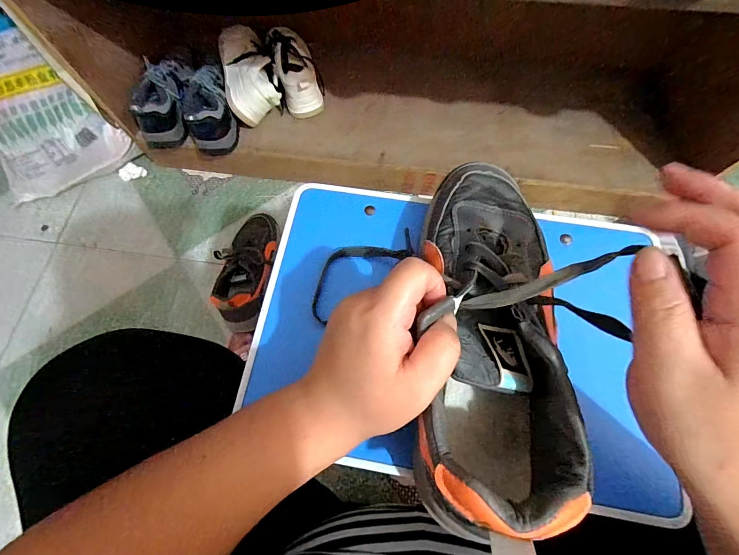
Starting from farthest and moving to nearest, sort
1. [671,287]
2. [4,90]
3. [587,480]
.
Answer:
1. [4,90]
2. [587,480]
3. [671,287]

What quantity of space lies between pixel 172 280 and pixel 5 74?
0.512 m

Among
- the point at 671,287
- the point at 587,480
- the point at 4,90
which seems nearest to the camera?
the point at 671,287

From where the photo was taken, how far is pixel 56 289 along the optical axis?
781mm

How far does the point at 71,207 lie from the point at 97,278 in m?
0.215

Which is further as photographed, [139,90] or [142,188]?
[142,188]

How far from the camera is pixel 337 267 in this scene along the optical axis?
1.023 ft

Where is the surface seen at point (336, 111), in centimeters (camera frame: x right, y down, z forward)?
(-7.5, -37.8, 78.9)

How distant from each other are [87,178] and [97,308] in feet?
1.116

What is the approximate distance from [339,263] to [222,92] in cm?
62.1

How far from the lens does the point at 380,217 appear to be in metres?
0.333

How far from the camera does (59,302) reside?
0.770 metres

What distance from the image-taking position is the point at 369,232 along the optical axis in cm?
32.9

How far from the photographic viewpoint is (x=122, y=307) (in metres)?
0.763

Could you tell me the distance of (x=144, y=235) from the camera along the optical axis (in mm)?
821

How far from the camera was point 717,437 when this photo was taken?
0.134 metres

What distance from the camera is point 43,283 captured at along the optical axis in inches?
31.00

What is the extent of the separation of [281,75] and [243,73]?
0.078m

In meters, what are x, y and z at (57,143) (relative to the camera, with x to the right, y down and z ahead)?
(-0.662, -0.285, 0.735)

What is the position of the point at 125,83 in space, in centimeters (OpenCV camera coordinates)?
(-50.5, -40.2, 71.5)

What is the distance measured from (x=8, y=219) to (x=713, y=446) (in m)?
1.245

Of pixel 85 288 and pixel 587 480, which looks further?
pixel 85 288

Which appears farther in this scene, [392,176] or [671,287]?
[392,176]
